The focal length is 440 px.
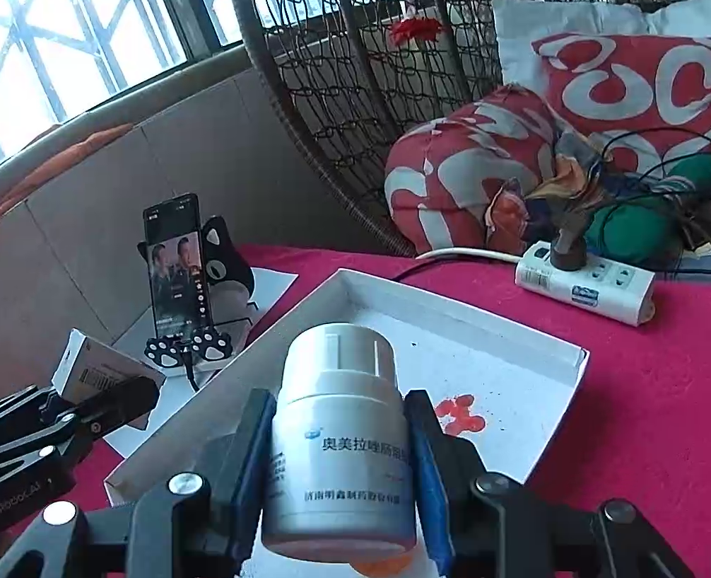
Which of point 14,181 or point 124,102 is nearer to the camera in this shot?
point 14,181

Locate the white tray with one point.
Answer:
[556,407]

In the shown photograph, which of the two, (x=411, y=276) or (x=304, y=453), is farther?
(x=411, y=276)

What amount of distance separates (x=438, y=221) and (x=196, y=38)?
58.8cm

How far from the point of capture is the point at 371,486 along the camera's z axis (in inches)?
3.32

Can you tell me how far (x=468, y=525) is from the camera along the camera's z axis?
6.8 cm

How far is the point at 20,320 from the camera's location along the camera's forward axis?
0.417 m

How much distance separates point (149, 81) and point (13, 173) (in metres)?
0.297

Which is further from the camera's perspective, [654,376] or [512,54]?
[512,54]

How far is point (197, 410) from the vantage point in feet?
1.152

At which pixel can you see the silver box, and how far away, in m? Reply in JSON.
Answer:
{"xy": [96, 368], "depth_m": 0.180}

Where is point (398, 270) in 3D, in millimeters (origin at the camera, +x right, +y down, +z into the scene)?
(47, -20, 475)

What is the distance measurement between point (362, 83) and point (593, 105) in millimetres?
384

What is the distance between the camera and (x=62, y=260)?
459 millimetres

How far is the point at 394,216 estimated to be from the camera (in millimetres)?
518

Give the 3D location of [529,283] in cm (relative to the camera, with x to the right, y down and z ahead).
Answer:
(15.7, -0.5, 37.4)

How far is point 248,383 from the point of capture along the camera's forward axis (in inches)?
15.01

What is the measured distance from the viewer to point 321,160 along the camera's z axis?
0.517 meters

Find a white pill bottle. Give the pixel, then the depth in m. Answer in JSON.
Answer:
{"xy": [340, 446], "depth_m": 0.090}

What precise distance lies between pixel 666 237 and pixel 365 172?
1.274 ft
